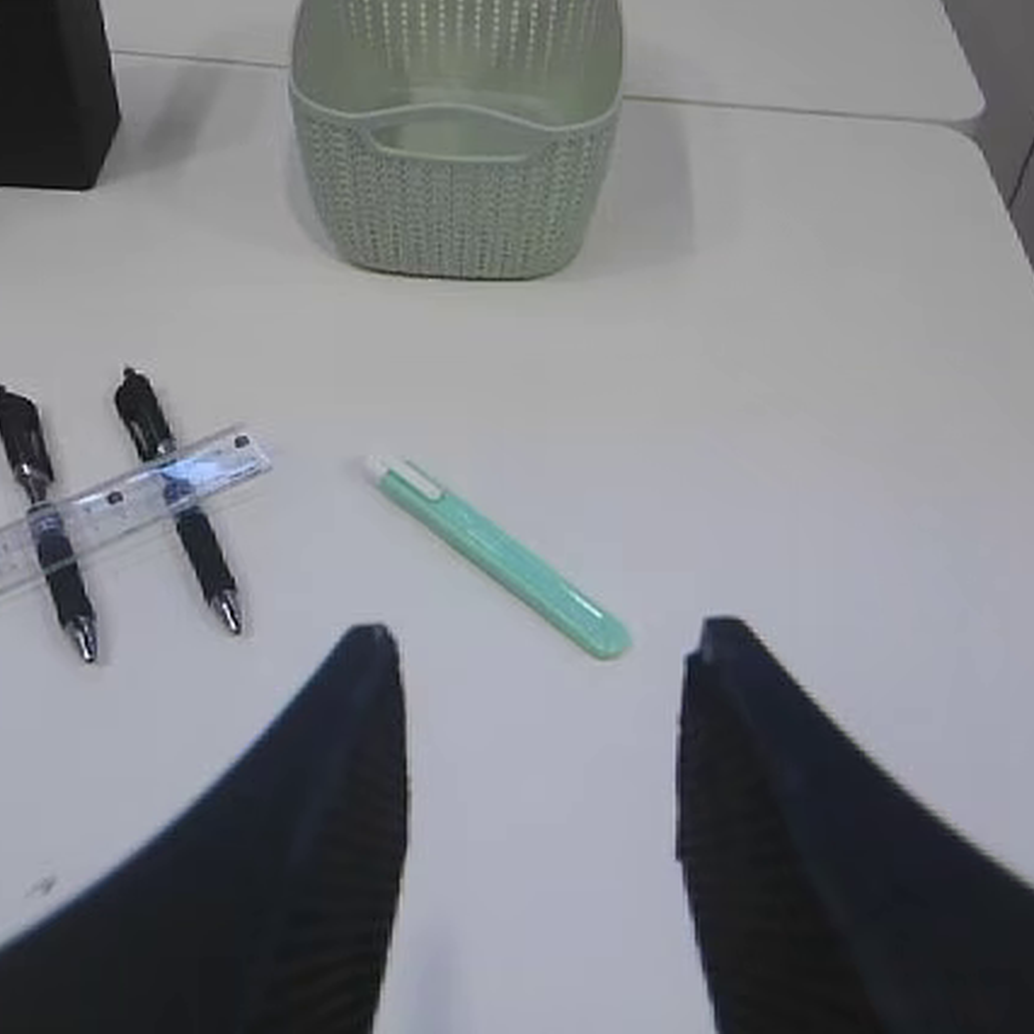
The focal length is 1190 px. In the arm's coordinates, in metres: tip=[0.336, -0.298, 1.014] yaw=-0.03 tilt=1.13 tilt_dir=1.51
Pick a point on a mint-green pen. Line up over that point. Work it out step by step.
Mint-green pen: at (500, 558)
Where the gripper would land: below the image
Error right in the image ≈ 0.010 m
Error up in the image ≈ 0.185 m
Image right, in the arm's axes = (cos(yaw), sin(yaw)) = (cos(-0.03), sin(-0.03)) = (1.000, -0.030)
Image up, in the arm's axes = (-sin(yaw), cos(yaw)) = (0.030, 1.000)
Move = error right · image right + error up · image up = 0.010 · (1.000, -0.030) + 0.185 · (0.030, 1.000) = (0.016, 0.185) m
Target = tip + move = (0.336, -0.298) + (0.016, 0.185) = (0.352, -0.113) m
Length of the move = √(0.016² + 0.185²) = 0.186 m
Lined up already (within 0.02 m)? 0.186 ≥ 0.02, so no
